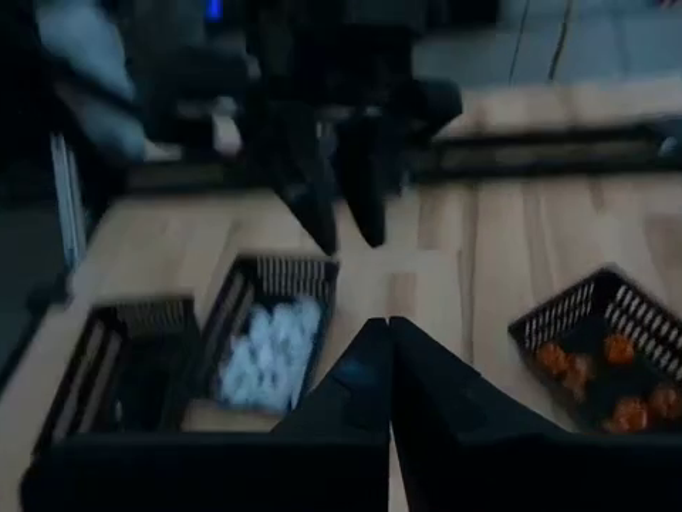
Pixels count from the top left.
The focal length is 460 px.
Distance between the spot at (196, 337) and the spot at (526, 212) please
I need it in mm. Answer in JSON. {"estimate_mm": 369}
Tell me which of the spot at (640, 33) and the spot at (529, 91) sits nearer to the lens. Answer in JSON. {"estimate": "spot at (529, 91)"}
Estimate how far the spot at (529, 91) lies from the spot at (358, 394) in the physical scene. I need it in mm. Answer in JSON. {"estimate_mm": 675}
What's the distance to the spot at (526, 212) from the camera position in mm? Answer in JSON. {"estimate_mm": 511}
